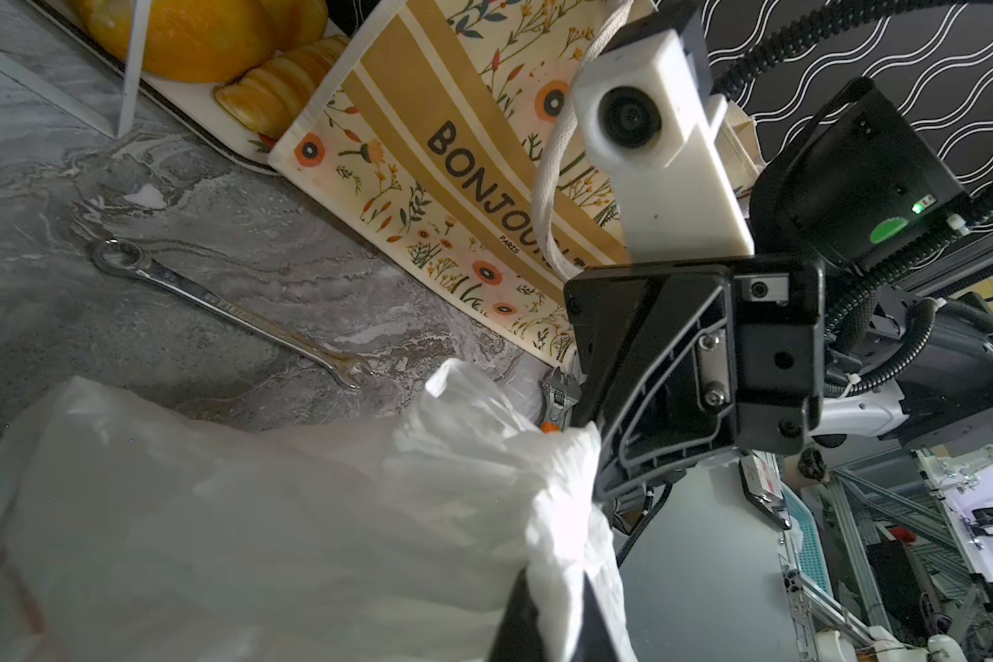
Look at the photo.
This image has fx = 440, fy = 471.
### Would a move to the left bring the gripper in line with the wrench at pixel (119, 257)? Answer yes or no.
Yes.

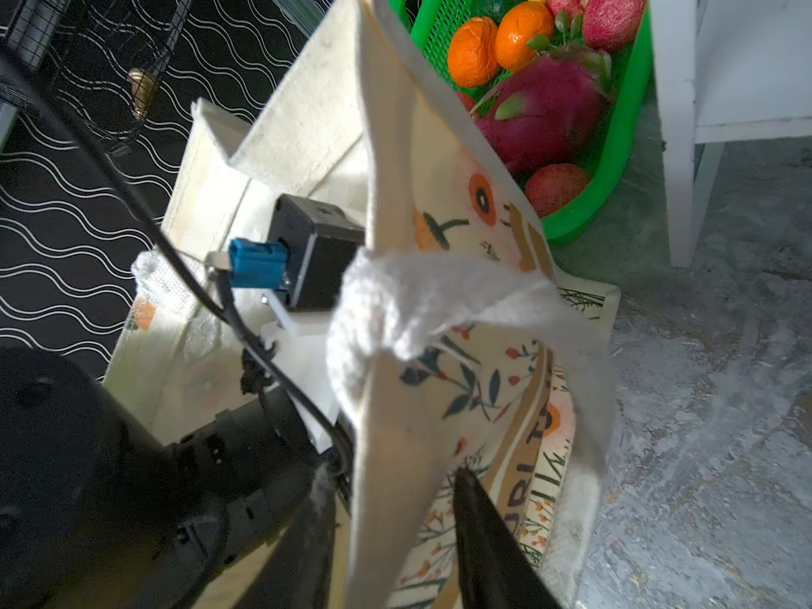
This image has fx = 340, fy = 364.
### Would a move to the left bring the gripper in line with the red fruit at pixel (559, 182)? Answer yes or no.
No.

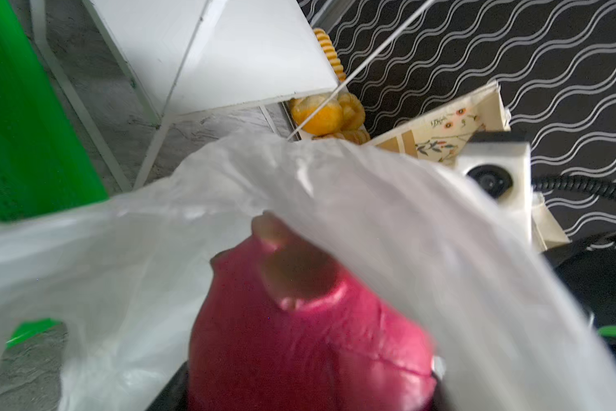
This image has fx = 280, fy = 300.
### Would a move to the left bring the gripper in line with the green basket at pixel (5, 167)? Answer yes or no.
Yes.

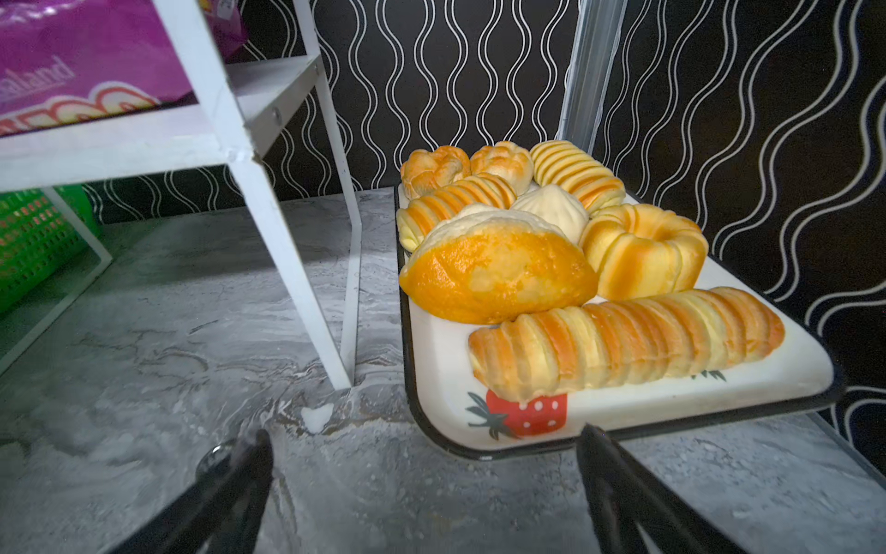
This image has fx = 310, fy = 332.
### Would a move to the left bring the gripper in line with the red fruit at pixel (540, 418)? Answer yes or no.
No.

